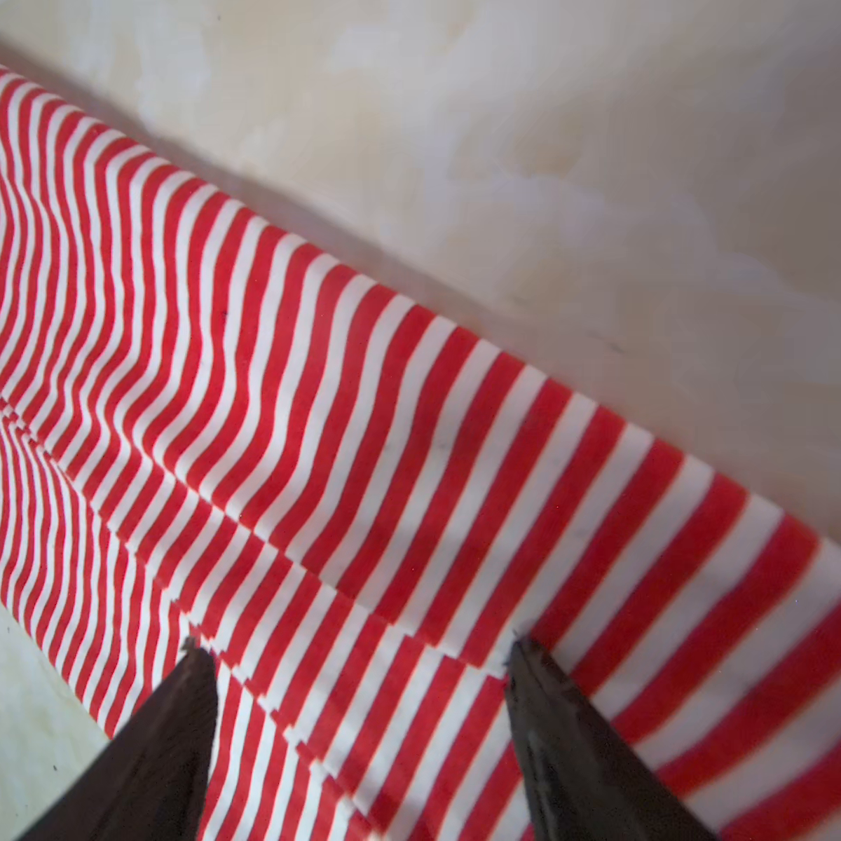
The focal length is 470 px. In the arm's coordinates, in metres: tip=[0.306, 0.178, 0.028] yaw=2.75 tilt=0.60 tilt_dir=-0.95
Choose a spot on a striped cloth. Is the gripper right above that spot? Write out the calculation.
Striped cloth: pixel (200, 439)
Going straight down, the gripper lands at: (403, 633)
Gap right in the picture ≈ -0.061 m
Gap up in the picture ≈ 0.037 m
Picture right, in the arm's axes = (cos(yaw), sin(yaw)) = (cos(2.75), sin(2.75)) = (-0.924, 0.382)
Picture up, in the arm's axes = (-sin(yaw), cos(yaw)) = (-0.382, -0.924)
Move = gap right × picture right + gap up × picture up = -0.061 × (-0.924, 0.382) + 0.037 × (-0.382, -0.924) = (0.042, -0.057) m
Target = tip + move = (0.306, 0.178) + (0.042, -0.057) = (0.348, 0.121) m
Distance to move = √(0.042² + (-0.057)²) = 0.071 m
Lined up (within 0.02 m)? 0.071 ≥ 0.02, so no
